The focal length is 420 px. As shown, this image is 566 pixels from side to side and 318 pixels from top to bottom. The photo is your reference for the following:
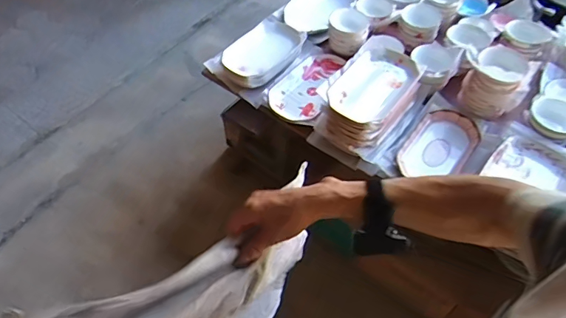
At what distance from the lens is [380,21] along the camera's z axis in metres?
1.452

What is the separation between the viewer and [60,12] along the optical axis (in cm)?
235.6

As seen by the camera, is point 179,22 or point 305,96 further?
point 179,22

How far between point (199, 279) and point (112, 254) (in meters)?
1.256

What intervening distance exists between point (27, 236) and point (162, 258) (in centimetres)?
51.2

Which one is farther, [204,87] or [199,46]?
[199,46]

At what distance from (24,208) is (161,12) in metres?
1.244

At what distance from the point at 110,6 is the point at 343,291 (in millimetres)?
1973

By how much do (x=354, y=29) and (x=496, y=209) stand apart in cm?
105.4

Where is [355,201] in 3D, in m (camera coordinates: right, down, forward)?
(0.088, 0.052, 0.512)

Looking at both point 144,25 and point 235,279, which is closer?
point 235,279

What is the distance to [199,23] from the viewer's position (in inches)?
90.82

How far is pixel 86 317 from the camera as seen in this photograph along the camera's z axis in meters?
0.366

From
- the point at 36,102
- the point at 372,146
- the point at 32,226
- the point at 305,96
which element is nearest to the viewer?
the point at 372,146

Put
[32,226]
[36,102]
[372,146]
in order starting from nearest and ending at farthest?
1. [372,146]
2. [32,226]
3. [36,102]

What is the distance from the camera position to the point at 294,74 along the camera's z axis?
4.495 feet

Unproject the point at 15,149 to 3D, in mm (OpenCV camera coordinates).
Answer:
(-1163, -40, 1813)

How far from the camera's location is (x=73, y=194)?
68.86 inches

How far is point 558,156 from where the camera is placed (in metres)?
1.106

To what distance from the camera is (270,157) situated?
1.518 m

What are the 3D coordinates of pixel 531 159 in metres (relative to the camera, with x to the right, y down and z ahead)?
(0.659, 0.001, 1.107)

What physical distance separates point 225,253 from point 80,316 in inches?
7.65

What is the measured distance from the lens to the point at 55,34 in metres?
2.197
